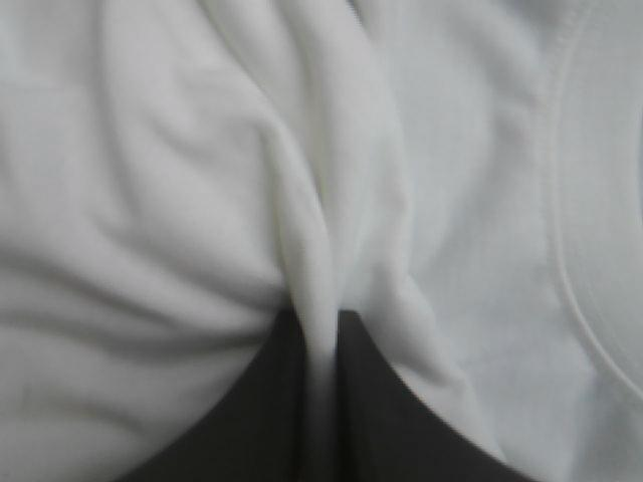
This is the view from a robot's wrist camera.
Q1. The point at (266, 226) is how far from the camera? (in cm) Use a full sentence.
A1. In this image, the depth of the point at (266, 226) is roughly 11.5 cm.

Q2. Give the depth of the point at (337, 313) relative to the camera. (in cm) Use a full sentence.
A2. The distance between the lens and the point at (337, 313) is 11.4 cm.

Q3. How far off is the point at (606, 228) from whoever took this picture? (in cm) Use a full sentence.
A3. From where the picture was taken, the point at (606, 228) is about 11.9 cm away.

Q4. Say whether the point at (103, 229) is located less than 7 cm from the camera that shot this. True or false?
A4. False.

Q5. Compute the depth of the point at (557, 384) in camera coordinates. (in cm) Use a full sentence.
A5. Looking through the camera, the point at (557, 384) is about 12.1 cm away.

